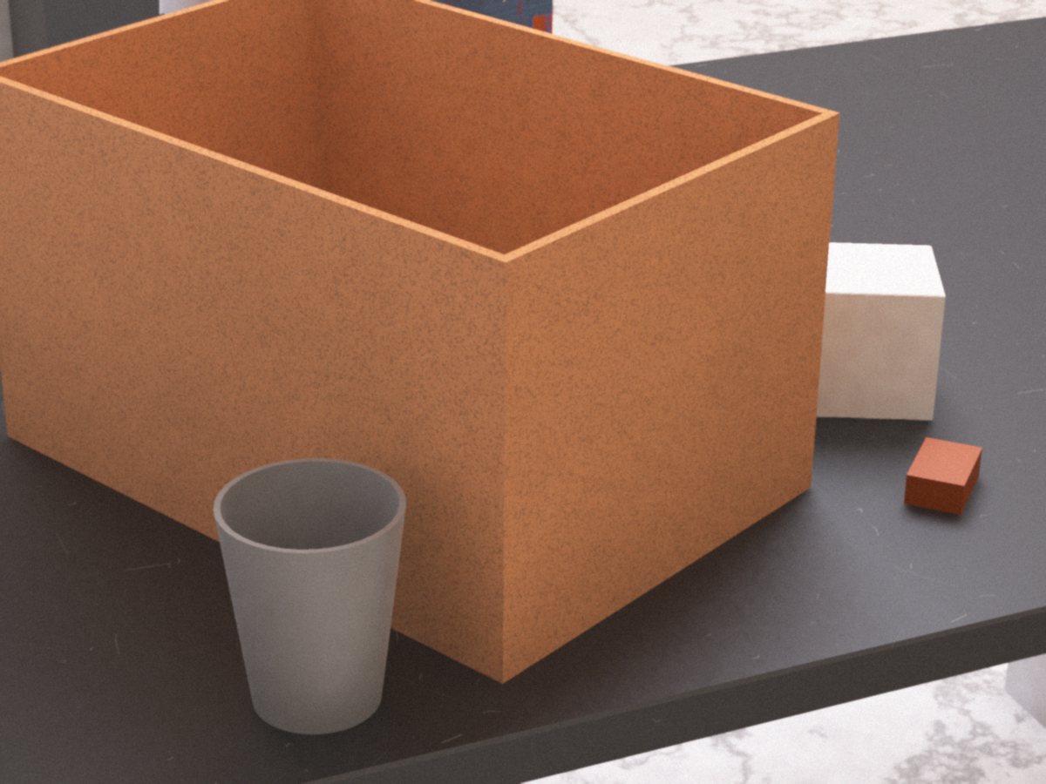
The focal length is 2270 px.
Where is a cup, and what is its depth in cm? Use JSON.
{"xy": [312, 596], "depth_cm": 100.6}
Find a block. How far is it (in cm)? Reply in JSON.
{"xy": [942, 476], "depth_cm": 124.2}
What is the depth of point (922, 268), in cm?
133.8
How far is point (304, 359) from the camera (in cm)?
110.7
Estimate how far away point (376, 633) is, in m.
1.04
